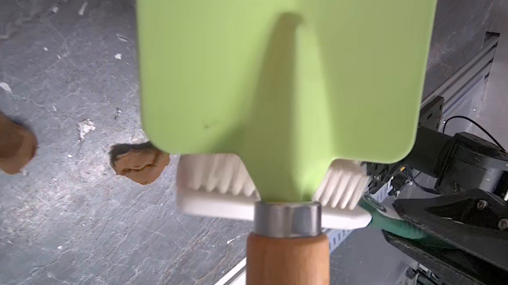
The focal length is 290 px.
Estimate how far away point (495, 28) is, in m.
0.574
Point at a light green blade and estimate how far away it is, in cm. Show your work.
Pixel: (286, 26)
Opposite edges: (139, 68), (424, 68)
Span in pixels = 424 - 139 = 285 px
Actual span ≈ 6.9 cm
Depth = focal length × actual span / span in pixels = 290 × 6.9 / 285 = 7.0 cm
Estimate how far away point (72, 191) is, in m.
0.185
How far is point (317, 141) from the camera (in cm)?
7.4
